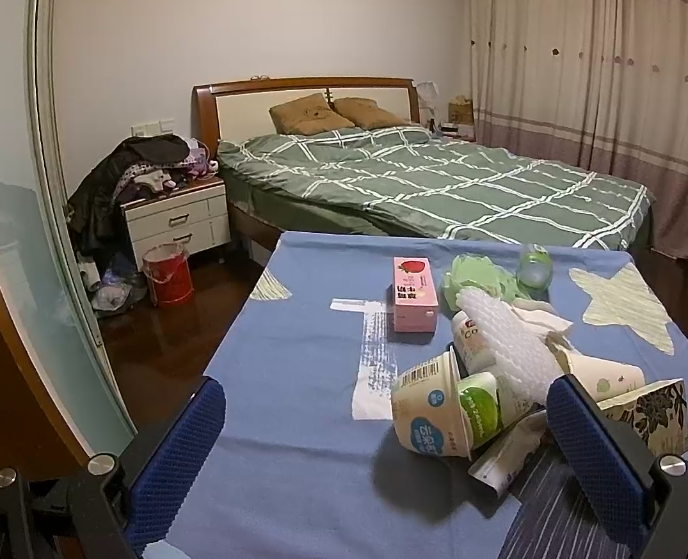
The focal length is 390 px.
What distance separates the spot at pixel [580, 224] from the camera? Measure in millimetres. 1225 mm
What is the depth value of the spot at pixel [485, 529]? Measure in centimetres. 23.2 cm
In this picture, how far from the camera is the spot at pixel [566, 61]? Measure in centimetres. 251.6 cm
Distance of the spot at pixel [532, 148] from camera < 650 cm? Yes
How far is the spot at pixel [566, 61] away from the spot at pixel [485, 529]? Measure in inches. 137.5 in
